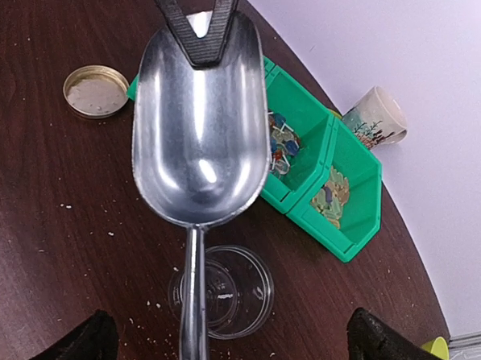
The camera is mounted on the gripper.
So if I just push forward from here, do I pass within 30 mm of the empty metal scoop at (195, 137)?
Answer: No.
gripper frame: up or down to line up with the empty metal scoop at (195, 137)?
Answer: up
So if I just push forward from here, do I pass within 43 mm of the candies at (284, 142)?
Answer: No.
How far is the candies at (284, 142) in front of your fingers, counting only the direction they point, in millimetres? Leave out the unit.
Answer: 332
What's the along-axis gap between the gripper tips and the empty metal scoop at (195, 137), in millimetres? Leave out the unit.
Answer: 66
